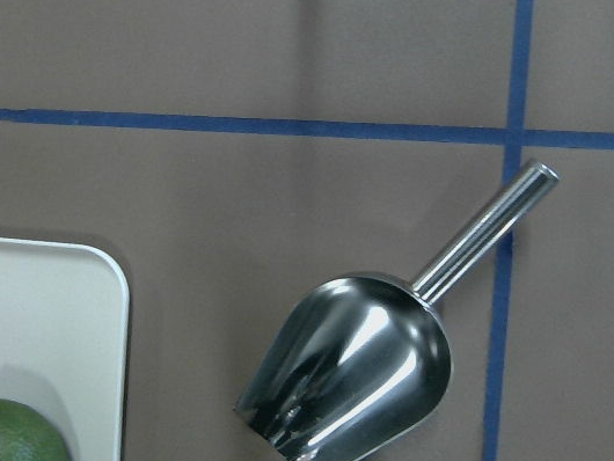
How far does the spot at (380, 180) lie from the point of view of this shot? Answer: Approximately 34.1 centimetres.
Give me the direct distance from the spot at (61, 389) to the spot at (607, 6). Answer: About 43.2 centimetres apart.
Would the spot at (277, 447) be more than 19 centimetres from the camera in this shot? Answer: Yes
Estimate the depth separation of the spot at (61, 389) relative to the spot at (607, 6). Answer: The spot at (61, 389) is farther by 5.7 centimetres.
